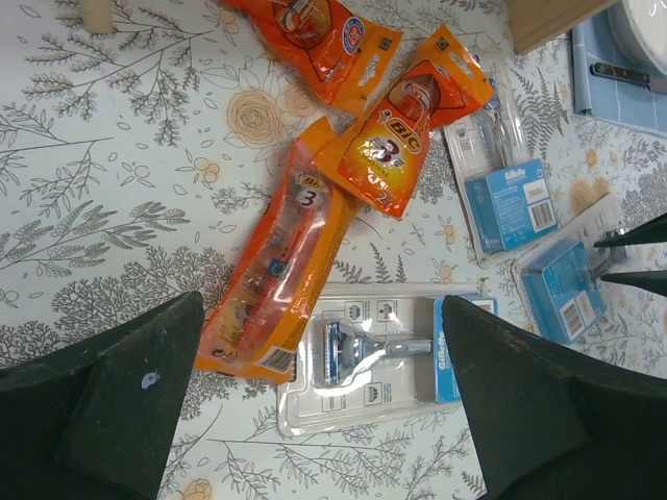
<question>Relative to my fingertips, how far to the side is the orange snack packet at <373, 160>? Reply in plain English.</question>
<answer>Estimate: 34 millimetres to the right.</answer>
<question>How far does the hand need to go straight ahead to be even with the orange snack packet at <373, 160>? Reply in plain English.</question>
<answer>Around 149 millimetres to go.</answer>
